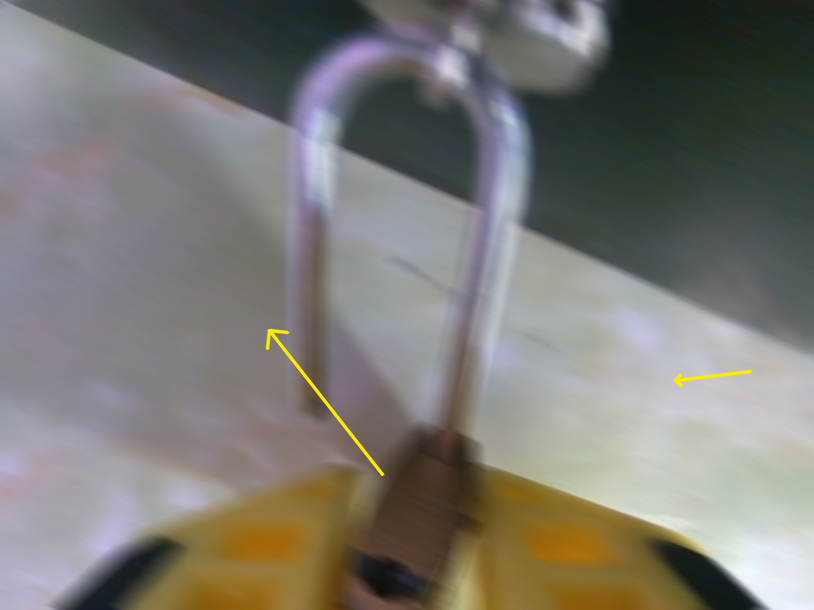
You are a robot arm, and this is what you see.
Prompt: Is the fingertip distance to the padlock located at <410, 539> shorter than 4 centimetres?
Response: yes

